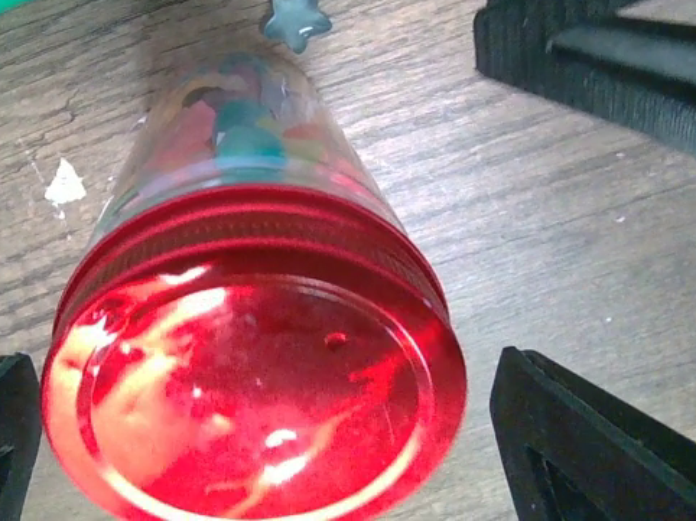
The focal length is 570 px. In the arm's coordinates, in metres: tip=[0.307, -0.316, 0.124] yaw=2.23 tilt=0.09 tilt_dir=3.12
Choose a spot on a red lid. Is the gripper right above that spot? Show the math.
Red lid: at (256, 384)
Spot straight below the gripper: (267, 385)
Error right in the image: about -0.002 m
Error up in the image: about 0.010 m
Image right, in the arm's axes = (cos(yaw), sin(yaw)) = (cos(2.23), sin(2.23)) = (-0.612, 0.790)
Image up, in the arm's axes = (-sin(yaw), cos(yaw)) = (-0.790, -0.612)
Move = error right * image right + error up * image up = -0.002 * (-0.612, 0.790) + 0.010 * (-0.790, -0.612) = (-0.007, -0.008) m
New position = tip + move = (0.307, -0.316) + (-0.007, -0.008) = (0.300, -0.324) m
Distance to move = sqrt((-0.007)^2 + (-0.008)^2) = 0.011 m
Lined up (within 0.02 m)? 0.011 < 0.02, so yes
